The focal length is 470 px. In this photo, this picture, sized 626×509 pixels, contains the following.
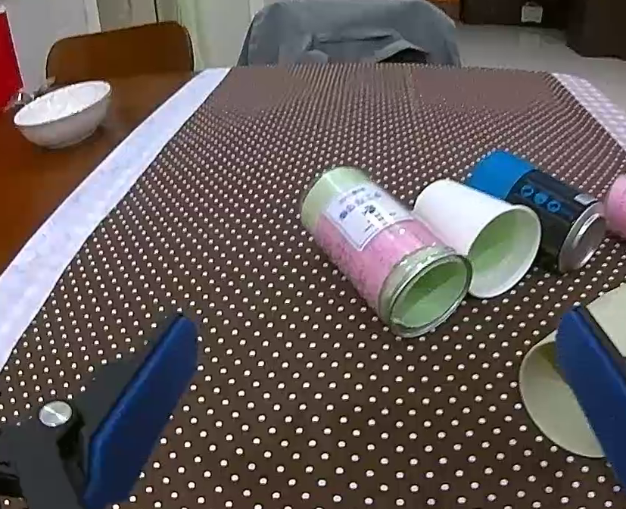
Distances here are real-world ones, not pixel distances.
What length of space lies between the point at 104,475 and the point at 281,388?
0.224m

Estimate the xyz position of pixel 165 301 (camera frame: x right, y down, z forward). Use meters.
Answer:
(-0.118, 0.039, 0.359)

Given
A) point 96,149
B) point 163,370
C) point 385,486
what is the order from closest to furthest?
point 163,370
point 385,486
point 96,149

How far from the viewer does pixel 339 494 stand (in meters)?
0.228

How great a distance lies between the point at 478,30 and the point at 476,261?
14.537 feet

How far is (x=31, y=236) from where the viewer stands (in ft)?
1.449

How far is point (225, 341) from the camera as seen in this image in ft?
1.062

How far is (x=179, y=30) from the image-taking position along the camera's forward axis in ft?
3.161

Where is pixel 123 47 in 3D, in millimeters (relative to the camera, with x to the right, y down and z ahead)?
(-474, -475, 979)

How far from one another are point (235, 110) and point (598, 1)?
3.832 metres

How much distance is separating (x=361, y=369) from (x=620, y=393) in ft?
0.743

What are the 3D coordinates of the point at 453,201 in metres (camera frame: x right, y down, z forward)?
(0.106, -0.039, 0.341)

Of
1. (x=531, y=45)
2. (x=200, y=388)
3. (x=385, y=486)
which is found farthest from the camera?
(x=531, y=45)

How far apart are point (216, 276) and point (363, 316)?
0.127 metres

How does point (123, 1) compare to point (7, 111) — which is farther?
point (123, 1)

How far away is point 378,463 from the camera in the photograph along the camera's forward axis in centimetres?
24.3

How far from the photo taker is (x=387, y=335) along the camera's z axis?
31.7 cm

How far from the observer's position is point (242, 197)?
472 millimetres

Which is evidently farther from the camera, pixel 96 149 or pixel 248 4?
pixel 248 4

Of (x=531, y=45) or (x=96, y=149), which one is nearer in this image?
(x=96, y=149)

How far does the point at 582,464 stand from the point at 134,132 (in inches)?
25.51

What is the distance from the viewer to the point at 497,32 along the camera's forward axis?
389.1 centimetres

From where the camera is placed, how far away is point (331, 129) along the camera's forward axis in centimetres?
58.3
